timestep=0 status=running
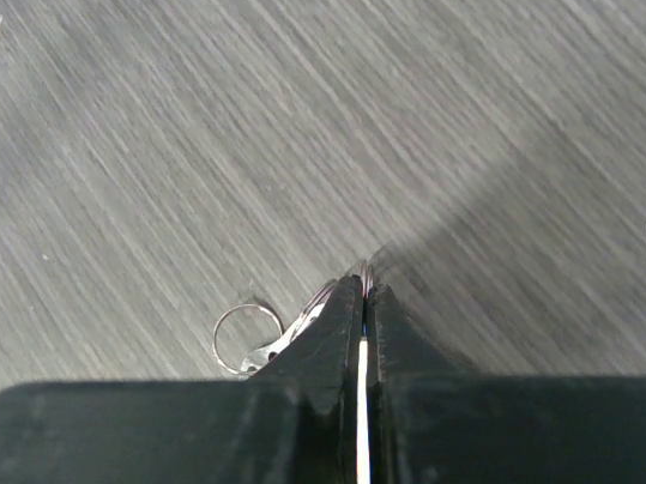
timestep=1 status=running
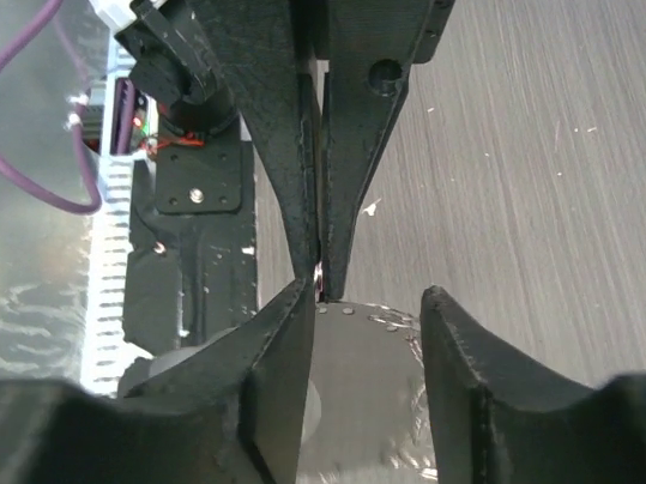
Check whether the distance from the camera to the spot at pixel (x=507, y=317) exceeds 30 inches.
no
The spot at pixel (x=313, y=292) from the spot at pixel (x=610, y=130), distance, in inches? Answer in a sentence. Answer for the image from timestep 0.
Measured in 3D, the distance from the spot at pixel (x=313, y=292) to the spot at pixel (x=610, y=130) is 3.9 inches.
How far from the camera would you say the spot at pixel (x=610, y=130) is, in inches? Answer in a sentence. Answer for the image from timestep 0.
Looking through the camera, the spot at pixel (x=610, y=130) is about 5.1 inches away.
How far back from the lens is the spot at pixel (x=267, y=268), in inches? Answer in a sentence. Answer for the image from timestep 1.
The photo places the spot at pixel (x=267, y=268) at a depth of 17.1 inches.
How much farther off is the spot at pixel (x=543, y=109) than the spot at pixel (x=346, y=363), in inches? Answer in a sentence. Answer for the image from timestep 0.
Taking the spot at pixel (x=346, y=363) as the reference, the spot at pixel (x=543, y=109) is farther away by 1.9 inches.
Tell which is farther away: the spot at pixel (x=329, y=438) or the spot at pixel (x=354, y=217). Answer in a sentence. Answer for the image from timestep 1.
Between the spot at pixel (x=329, y=438) and the spot at pixel (x=354, y=217), the one lying at greater depth is the spot at pixel (x=329, y=438).
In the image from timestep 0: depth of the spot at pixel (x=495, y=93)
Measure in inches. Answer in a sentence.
Measured from the camera, the spot at pixel (x=495, y=93) is 5.6 inches away.
